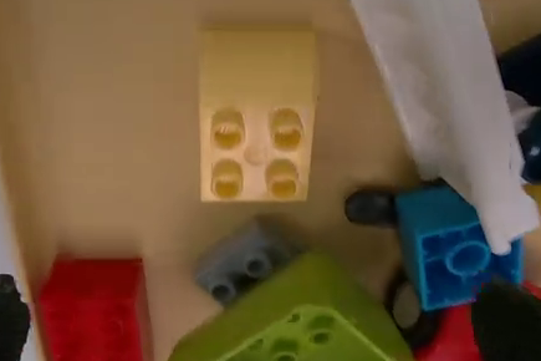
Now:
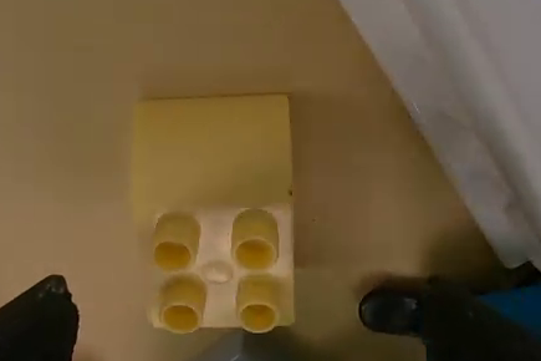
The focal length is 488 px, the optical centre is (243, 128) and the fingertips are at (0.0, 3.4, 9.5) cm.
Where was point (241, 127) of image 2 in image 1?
[281, 51]
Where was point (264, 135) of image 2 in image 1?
[297, 57]
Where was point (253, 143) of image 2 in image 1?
[289, 62]
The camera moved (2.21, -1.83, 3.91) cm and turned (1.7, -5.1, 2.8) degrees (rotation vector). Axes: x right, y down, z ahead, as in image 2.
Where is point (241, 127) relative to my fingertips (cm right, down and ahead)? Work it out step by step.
Same point in image 1: (281, 51)
Lens distortion: small
With the camera's turn undone = (281, 51) rotated by (-1.7, 5.1, -2.8) degrees = (321, 62)
Shift in x = 321 - 241 = 80 px
Pixels from centre = 321 - 243 = 78 px
Depth = (focal length * move right - pixels from centre * move ahead) / shift = (488 * 2.21 - 78 * 3.91) / 80 = (1078.48 - 304.98) / 80 = 773.5 / 80 = 9.7 cm
Right of the camera = (x - centre x) * depth / focal length = (241 - 243) * 9.7 / 488 = 0.0 cm
Down from the camera = (y - centre y) * depth / focal length = (127 - 128) * 9.7 / 488 = 0.0 cm
Offset = (right, down, depth) - fingertips = (0.0, 0.0, 9.7) - (0.0, 3.4, 9.5) = (0.0, -3.4, 0.2) cm
If I closed now, would that point be between the fingertips? no
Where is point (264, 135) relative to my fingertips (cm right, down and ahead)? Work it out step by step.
Same point in image 1: (297, 57)
Lens distortion: small
With the camera's turn undone = (297, 57) rotated by (-1.7, 5.1, -2.8) degrees = (338, 67)
Shift in x = 338 - 264 = 74 px
Pixels from centre = 338 - 243 = 95 px
Depth = (focal length * move right - pixels from centre * move ahead) / shift = (488 * 2.21 - 95 * 3.91) / 74 = (1078.48 - 371.45) / 74 = 707.03 / 74 = 9.6 cm
Right of the camera = (x - centre x) * depth / focal length = (264 - 243) * 9.6 / 488 = 0.4 cm
Down from the camera = (y - centre y) * depth / focal length = (135 - 128) * 9.6 / 488 = 0.1 cm
Offset = (right, down, depth) - fingertips = (0.4, 0.1, 9.6) - (0.0, 3.4, 9.5) = (0.4, -3.3, 0.1) cm
If I closed now, would that point be between the fingertips? no
